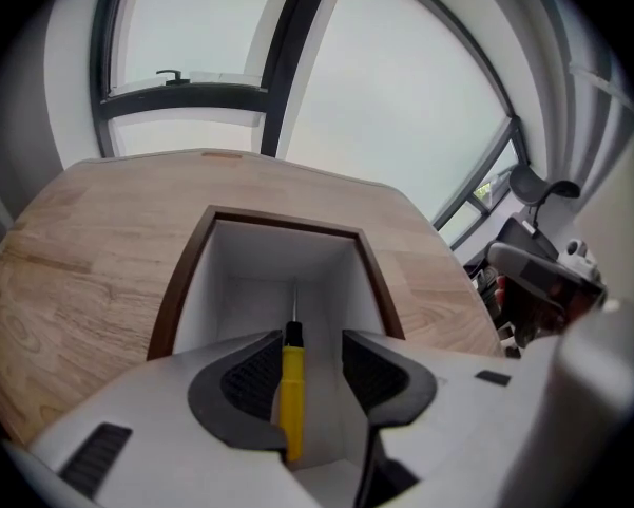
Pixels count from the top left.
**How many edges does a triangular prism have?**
Nine edges

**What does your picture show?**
It shows my gripper over an open box on a wooden table, with a yellow-handled screwdriver between the fingers.

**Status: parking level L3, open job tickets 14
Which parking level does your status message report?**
L3

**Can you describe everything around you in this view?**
An open box with a brown rim and a pale interior sits on a light wooden table, with a yellow and black screwdriver between my gripper's dark fingers. Behind the table are large dark-framed windows. A black chair and some clutter are visible off to the right.

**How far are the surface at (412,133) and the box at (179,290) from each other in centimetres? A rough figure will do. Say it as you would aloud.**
One hundred twenty centimetres.

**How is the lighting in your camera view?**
It is bright, with pale light coming through the big windows.

